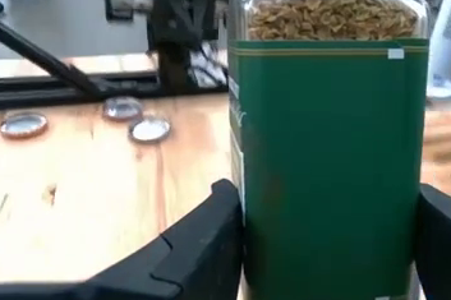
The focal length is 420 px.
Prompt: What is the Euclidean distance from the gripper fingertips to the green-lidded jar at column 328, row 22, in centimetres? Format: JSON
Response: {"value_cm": 5}

